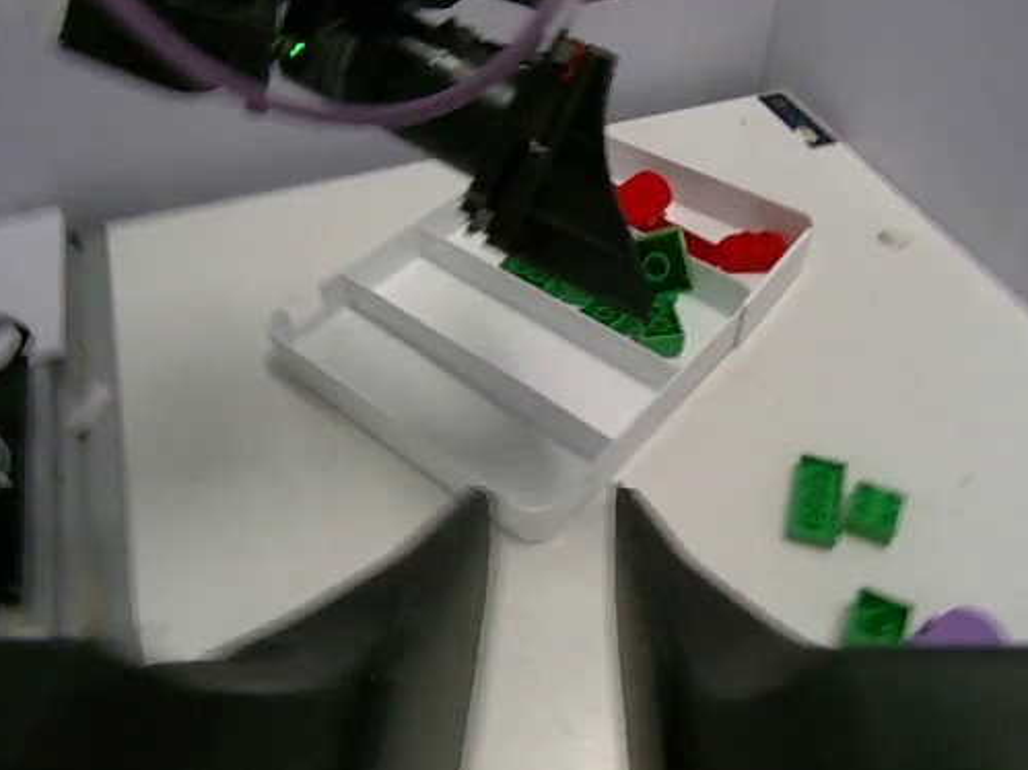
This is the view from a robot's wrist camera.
The vertical direction in the picture that takes the purple rounded plastic brick near (x=963, y=626) to the tray near (x=487, y=379) is up.
Horizontal move in the image needed to bring the purple rounded plastic brick near (x=963, y=626) to the tray near (x=487, y=379): left.
The horizontal direction the square green brick near (x=880, y=620) must move in the image to reach the tray near (x=487, y=379) is left.
The horizontal direction the green studded plastic brick near (x=816, y=482) must move in the image to reach the tray near (x=487, y=379) is left.
